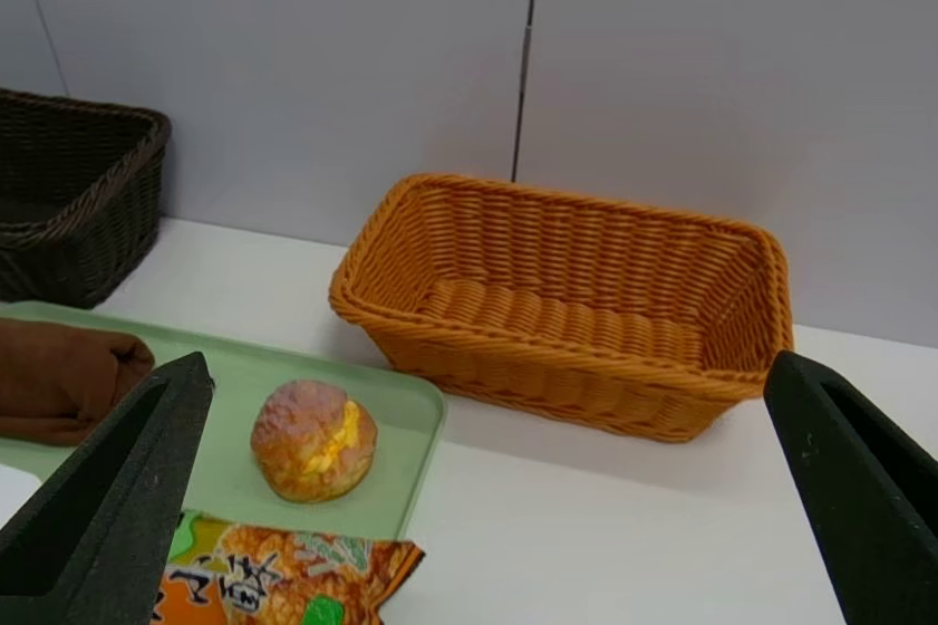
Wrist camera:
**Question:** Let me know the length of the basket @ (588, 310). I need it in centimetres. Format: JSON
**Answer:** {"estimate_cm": 28.8}

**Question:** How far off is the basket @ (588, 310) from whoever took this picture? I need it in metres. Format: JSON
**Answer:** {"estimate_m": 0.589}

